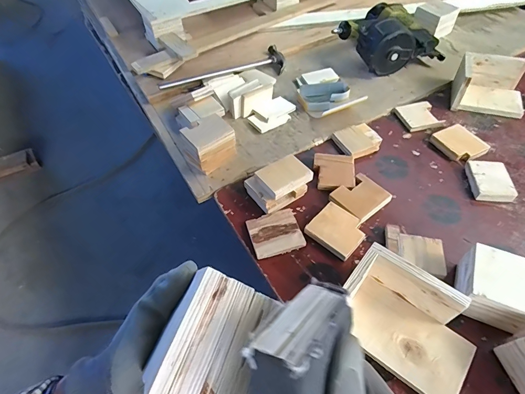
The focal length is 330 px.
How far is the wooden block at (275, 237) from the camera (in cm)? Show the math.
Opposite edges: (251, 241), (298, 226)
Actual span parallel to the image plane ≈ 9.2 cm
Apparent span = √((298 − 251)² + (241 − 226)²) = 49 px
Depth = focal length × actual span / apparent span = 330 × 9.2 / 49 = 62.0 cm
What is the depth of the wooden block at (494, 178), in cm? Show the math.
Opposite edges: (465, 163), (517, 196)
Actual span parallel to the image plane ≈ 12.2 cm
Apparent span = √((517 − 465)² + (196 − 163)²) = 62 px
Depth = focal length × actual span / apparent span = 330 × 12.2 / 62 = 64.9 cm
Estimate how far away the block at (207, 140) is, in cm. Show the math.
Opposite edges: (183, 155), (234, 131)
Actual span parallel to the image plane ≈ 12.3 cm
Apparent span = √((234 − 183)² + (155 − 131)²) = 56 px
Depth = focal length × actual span / apparent span = 330 × 12.3 / 56 = 72.5 cm
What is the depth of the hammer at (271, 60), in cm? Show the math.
Opposite edges: (158, 84), (284, 69)
Actual span parallel to the image plane ≈ 35.1 cm
Apparent span = √((284 − 158)² + (84 − 69)²) = 127 px
Depth = focal length × actual span / apparent span = 330 × 35.1 / 127 = 91.2 cm
